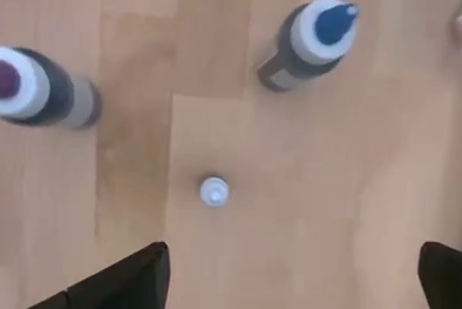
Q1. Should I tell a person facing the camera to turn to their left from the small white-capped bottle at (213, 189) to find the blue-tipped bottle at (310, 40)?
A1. Yes

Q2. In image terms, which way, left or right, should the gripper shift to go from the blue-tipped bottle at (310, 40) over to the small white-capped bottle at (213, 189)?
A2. Left

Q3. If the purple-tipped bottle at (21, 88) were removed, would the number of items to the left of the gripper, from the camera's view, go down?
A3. Yes

